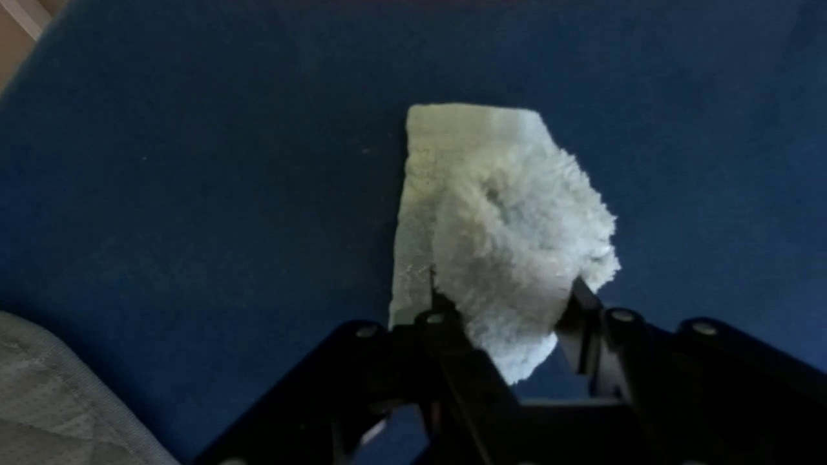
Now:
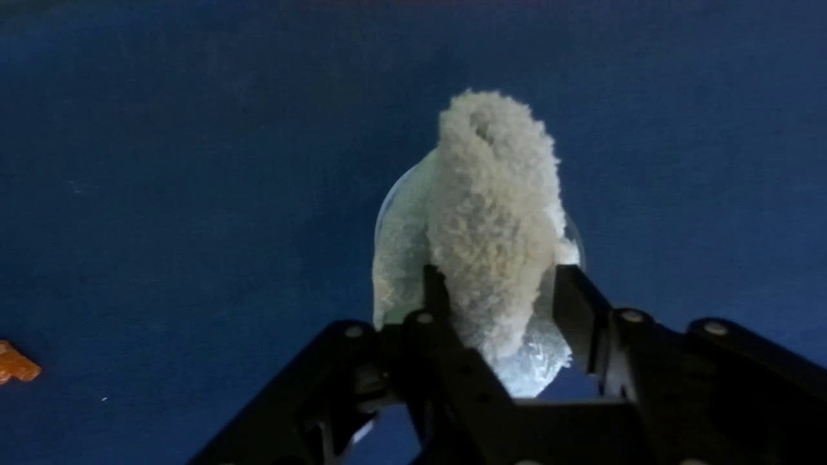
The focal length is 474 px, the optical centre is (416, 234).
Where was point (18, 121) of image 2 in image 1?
[256, 77]
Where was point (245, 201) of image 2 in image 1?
[604, 78]
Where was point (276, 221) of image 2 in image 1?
[656, 92]
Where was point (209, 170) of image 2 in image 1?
[539, 47]
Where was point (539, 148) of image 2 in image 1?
moved
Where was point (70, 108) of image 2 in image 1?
[319, 28]
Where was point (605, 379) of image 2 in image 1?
on the gripper
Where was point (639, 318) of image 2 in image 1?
on the gripper
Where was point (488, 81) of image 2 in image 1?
out of view
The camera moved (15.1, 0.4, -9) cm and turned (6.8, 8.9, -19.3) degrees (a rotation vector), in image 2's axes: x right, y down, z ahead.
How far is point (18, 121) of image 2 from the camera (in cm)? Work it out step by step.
Same point in image 1: (256, 77)
Lens distortion: small
Corrected for the turn = (256, 77) rotated by (-6.8, -8.9, 19.3) degrees = (233, 73)
Parallax in x = 233 - 18 = 215 px
Pixels from centre = 233 - 416 = -183 px
Depth = (focal length · move right - pixels from centre · move ahead) / parallax = (474 · 15.1 - (-183) · (-9)) / 215 = (7157.4 - 1647) / 215 = 5510.4 / 215 = 25.6 cm
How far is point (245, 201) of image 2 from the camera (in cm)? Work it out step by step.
Same point in image 1: (604, 78)
Lens distortion: small
Corrected for the turn = (604, 78) rotated by (-6.8, -8.9, 19.3) degrees = (549, 197)
Parallax in x = 549 - 245 = 304 px
Pixels from centre = 549 - 416 = 133 px
Depth = (focal length · move right - pixels from centre · move ahead) / parallax = (474 · 15.1 - 133 · (-9)) / 304 = (7157.4 - (-1197)) / 304 = 8354.4 / 304 = 27.5 cm
